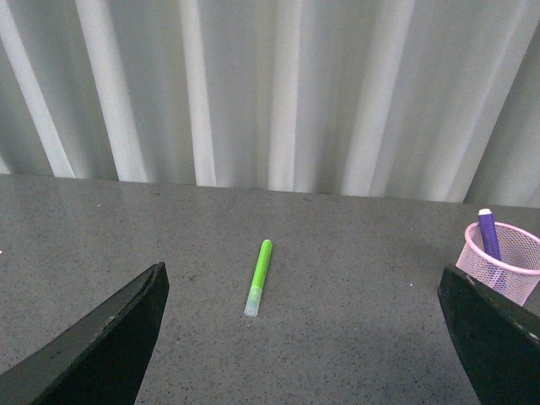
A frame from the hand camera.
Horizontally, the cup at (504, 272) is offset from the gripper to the right.
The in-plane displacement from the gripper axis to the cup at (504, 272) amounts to 24.3 centimetres to the right and 17.0 centimetres down.
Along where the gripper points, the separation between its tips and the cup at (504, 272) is 19.8 centimetres.
